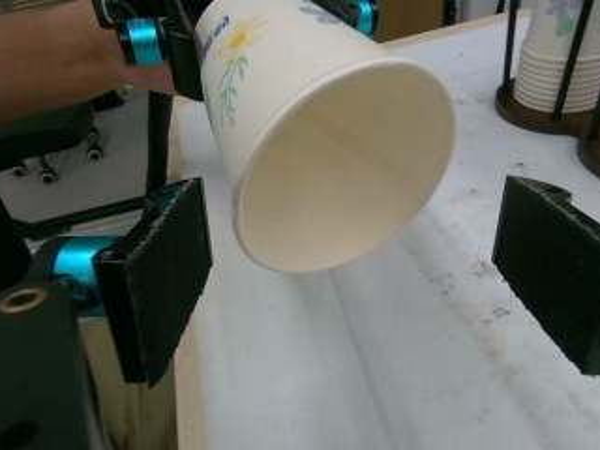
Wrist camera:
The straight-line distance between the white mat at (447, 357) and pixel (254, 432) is 10 centimeters.
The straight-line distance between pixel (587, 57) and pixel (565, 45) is 2 centimeters.
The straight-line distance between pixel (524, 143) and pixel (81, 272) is 34 centimeters.
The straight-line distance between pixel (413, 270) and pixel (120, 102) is 274 centimeters.
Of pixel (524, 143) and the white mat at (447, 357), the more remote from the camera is pixel (524, 143).
